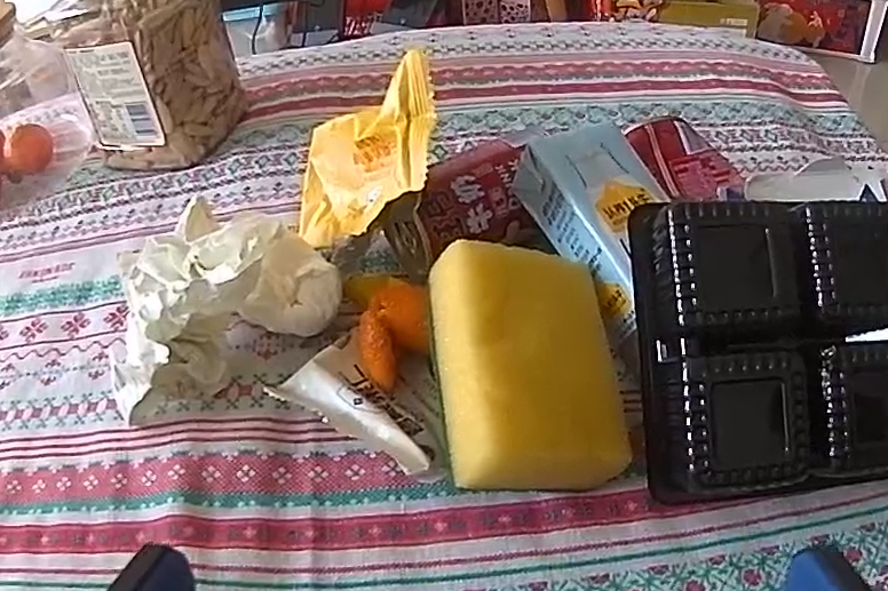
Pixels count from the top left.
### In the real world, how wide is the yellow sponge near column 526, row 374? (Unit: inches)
I'd put it at 2.5 inches.

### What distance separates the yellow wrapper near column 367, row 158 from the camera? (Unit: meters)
About 0.296 meters from the camera.

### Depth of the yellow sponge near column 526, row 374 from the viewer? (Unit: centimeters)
It's about 24.0 centimeters away.

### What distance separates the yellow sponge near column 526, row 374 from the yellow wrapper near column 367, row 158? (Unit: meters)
Straight line: 0.126 meters.

